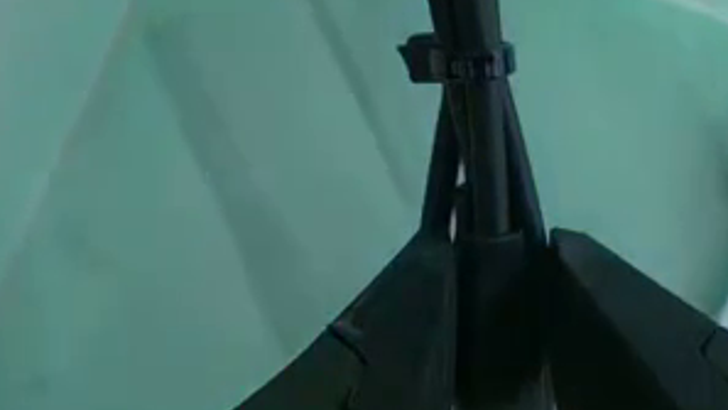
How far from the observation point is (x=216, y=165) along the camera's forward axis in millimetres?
211

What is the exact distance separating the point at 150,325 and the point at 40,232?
36 mm

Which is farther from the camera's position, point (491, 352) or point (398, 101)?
point (398, 101)

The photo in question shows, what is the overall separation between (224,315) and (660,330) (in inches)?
5.75

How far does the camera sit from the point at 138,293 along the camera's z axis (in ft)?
0.673

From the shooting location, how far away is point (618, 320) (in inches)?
2.98

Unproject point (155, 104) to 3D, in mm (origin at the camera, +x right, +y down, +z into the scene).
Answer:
(-54, -27, 213)

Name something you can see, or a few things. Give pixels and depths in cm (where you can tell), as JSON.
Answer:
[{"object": "bin", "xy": [101, 141], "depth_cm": 21.1}, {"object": "tie", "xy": [454, 57]}]

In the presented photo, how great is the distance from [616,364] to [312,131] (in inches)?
5.85

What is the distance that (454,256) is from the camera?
0.097 m

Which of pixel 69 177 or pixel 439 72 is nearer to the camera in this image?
pixel 439 72

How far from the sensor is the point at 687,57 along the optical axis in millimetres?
218

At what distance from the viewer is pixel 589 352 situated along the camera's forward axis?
81 mm

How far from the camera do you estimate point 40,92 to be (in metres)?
0.213

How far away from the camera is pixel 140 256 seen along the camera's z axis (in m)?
0.207

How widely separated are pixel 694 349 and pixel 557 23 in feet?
0.541

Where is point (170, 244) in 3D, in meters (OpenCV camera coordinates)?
(-0.048, 0.009, 0.207)
